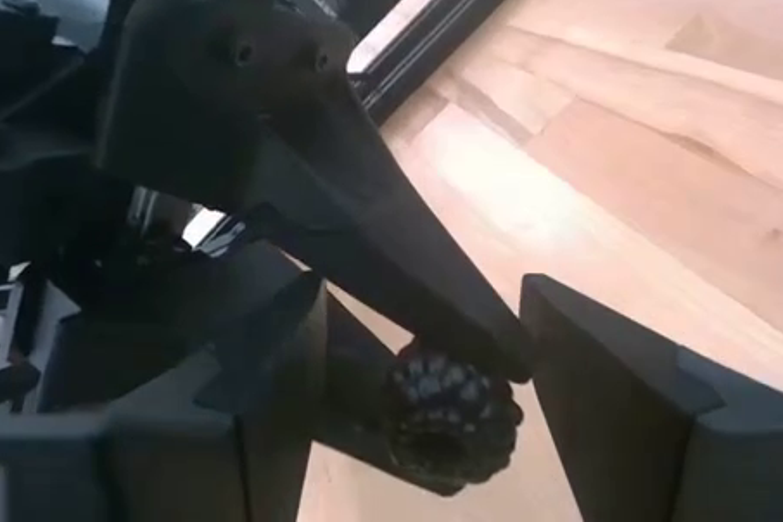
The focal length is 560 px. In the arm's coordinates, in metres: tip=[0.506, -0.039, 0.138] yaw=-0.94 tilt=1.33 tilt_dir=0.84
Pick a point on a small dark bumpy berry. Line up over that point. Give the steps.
Small dark bumpy berry: pixel (446, 407)
Where the gripper would land: (434, 300)
Offset right in the picture ≈ 0.002 m
Offset up in the picture ≈ -0.024 m
Picture right, in the arm's axes = (cos(yaw), sin(yaw)) = (cos(-0.94), sin(-0.94)) = (0.590, -0.808)
Picture up, in the arm's axes = (-sin(yaw), cos(yaw)) = (0.808, 0.590)
Move = offset right · picture right + offset up · picture up = 0.002 · (0.590, -0.808) + (-0.024) · (0.808, 0.590) = (-0.018, -0.016) m
Target = tip + move = (0.506, -0.039) + (-0.018, -0.016) = (0.488, -0.055) m
Distance to move = √((-0.018)² + (-0.016)²) = 0.024 m
Lined up before the move (within 0.02 m)? 0.024 ≥ 0.02, so no
